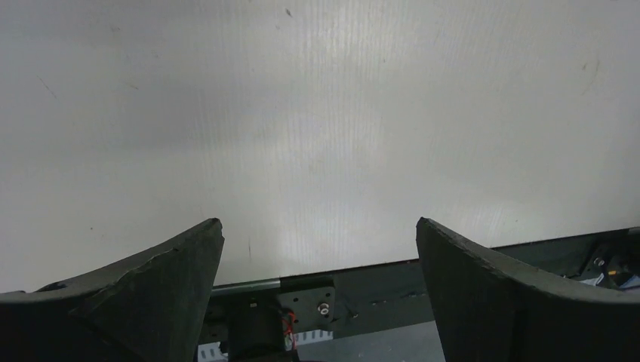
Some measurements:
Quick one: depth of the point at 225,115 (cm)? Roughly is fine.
28 cm.

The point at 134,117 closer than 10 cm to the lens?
No.

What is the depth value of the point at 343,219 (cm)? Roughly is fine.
36 cm.

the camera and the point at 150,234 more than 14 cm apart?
Yes.

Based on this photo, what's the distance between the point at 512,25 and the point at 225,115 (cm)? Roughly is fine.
27 cm.

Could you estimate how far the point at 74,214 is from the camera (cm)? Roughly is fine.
29 cm.

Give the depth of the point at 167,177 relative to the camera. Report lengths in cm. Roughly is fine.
29 cm.

